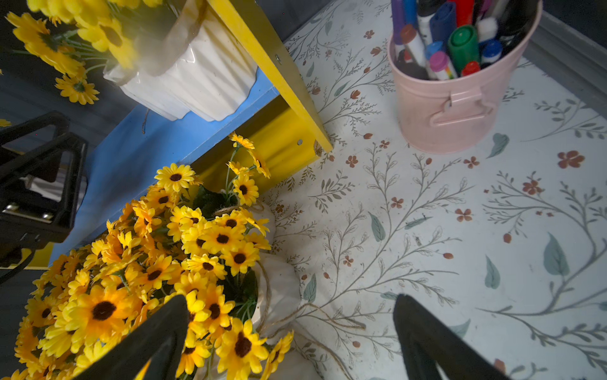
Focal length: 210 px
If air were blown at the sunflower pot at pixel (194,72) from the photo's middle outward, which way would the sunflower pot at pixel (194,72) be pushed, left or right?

Left.

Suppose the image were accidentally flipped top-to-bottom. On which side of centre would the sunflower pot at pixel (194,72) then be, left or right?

Left.

